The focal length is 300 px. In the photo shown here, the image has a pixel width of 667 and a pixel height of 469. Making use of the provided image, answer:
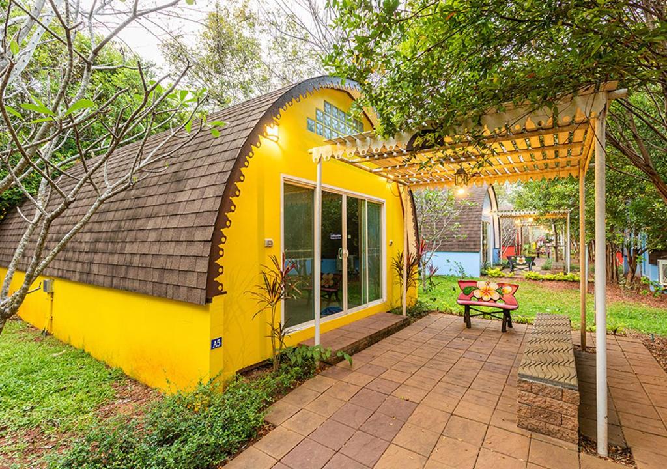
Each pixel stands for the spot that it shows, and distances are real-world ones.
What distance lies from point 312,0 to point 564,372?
983 cm

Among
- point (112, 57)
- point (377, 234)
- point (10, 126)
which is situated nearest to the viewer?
point (10, 126)

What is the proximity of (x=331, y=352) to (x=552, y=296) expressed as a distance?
8299mm

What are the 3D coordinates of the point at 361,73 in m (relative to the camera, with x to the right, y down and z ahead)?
(0.30, -1.72, 3.19)

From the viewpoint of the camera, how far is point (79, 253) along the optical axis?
494 cm

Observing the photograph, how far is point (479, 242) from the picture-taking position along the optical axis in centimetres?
1321

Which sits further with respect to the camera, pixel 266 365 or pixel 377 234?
pixel 377 234

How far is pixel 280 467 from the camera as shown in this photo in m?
2.30

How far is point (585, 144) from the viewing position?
12.3ft

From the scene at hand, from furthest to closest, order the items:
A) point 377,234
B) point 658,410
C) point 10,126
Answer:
point 377,234 → point 658,410 → point 10,126

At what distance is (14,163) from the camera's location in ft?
26.2

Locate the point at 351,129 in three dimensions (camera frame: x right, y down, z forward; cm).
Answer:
(37, -219, 618)

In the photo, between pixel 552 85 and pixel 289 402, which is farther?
pixel 289 402

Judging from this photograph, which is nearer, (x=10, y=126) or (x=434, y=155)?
(x=10, y=126)

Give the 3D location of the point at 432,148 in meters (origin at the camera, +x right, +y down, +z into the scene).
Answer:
(1.19, -1.04, 3.59)

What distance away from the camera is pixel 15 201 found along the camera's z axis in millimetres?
8469

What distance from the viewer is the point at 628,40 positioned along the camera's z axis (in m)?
2.13

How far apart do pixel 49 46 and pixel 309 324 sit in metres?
6.94

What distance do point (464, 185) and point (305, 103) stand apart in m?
3.05

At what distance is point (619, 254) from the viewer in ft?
35.0

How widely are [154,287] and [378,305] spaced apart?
430 centimetres

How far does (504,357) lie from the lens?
14.3 ft

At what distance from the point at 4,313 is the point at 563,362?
484 cm
